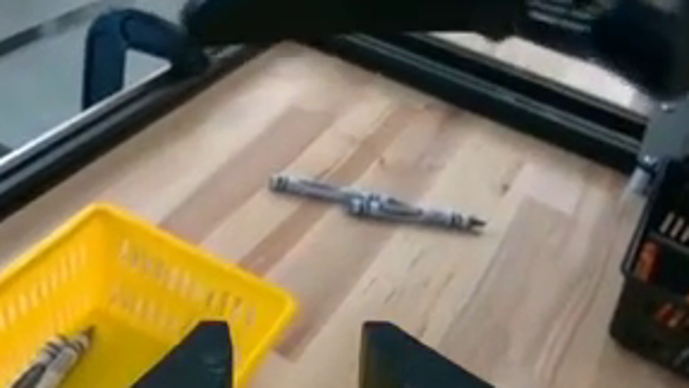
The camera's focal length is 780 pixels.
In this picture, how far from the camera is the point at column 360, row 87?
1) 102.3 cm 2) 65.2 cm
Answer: 2
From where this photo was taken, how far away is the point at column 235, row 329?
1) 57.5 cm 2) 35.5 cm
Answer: 2
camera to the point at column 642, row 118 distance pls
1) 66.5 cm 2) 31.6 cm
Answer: 1
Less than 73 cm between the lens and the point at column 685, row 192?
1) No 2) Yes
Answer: 2
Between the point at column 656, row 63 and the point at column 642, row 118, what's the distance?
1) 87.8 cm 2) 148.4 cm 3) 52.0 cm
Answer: 3
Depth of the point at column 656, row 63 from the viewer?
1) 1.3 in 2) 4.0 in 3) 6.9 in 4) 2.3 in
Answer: 3
